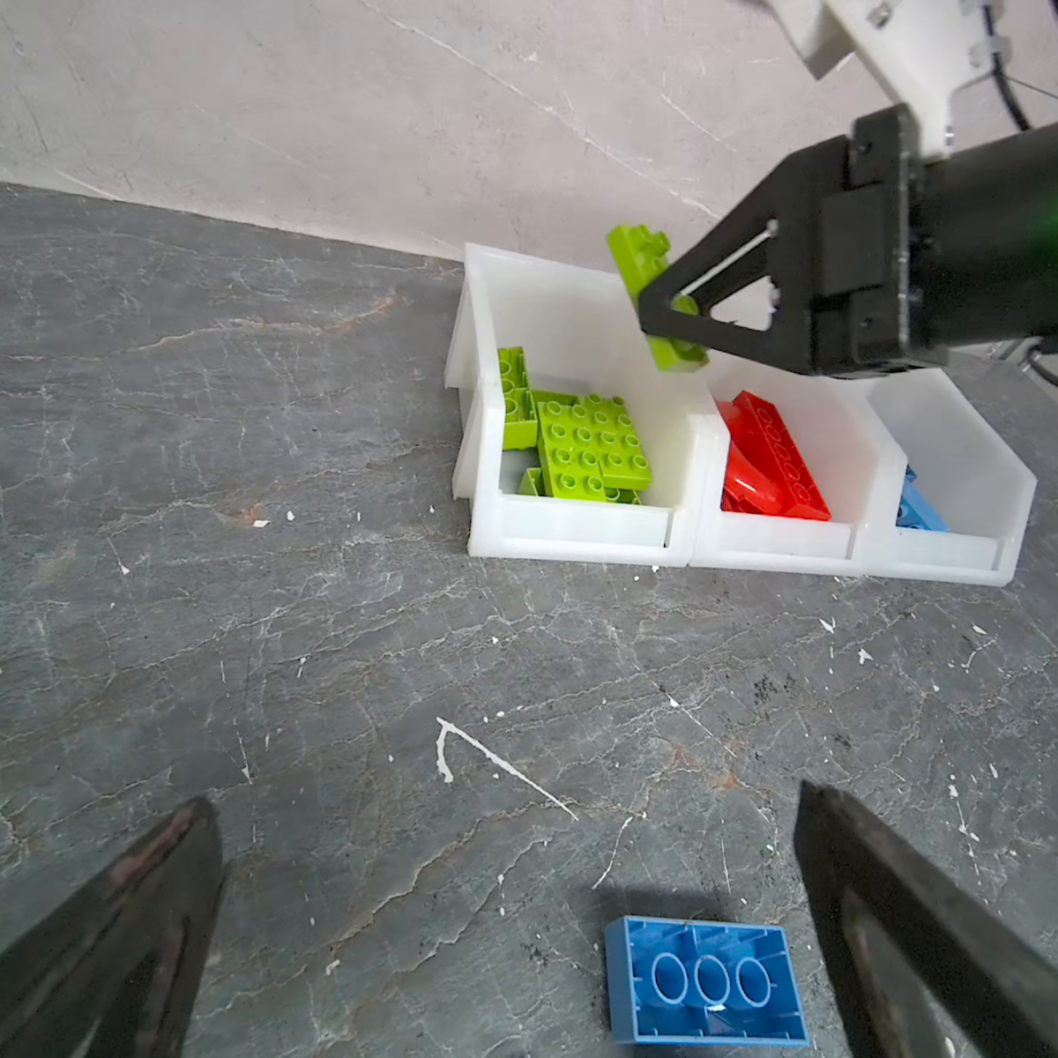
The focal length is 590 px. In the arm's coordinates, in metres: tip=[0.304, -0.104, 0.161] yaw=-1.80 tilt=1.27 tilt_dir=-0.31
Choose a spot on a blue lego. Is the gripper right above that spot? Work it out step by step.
Blue lego: at (697, 979)
Going straight down, the gripper lands at: (401, 999)
Offset right in the picture ≈ 0.098 m
Offset up in the picture ≈ 0.004 m
Picture right, in the arm's axes = (cos(yaw), sin(yaw)) = (cos(-1.80), sin(-1.80)) = (-0.227, -0.974)
Picture up, in the arm's axes = (-sin(yaw), cos(yaw)) = (0.974, -0.227)
Move = offset right · picture right + offset up · picture up = 0.098 · (-0.227, -0.974) + 0.004 · (0.974, -0.227) = (-0.018, -0.096) m
New position = tip + move = (0.304, -0.104) + (-0.018, -0.096) = (0.286, -0.200) m
Length of the move = √((-0.018)² + (-0.096)²) = 0.098 m
Lined up (within 0.02 m)? 0.098 ≥ 0.02, so no
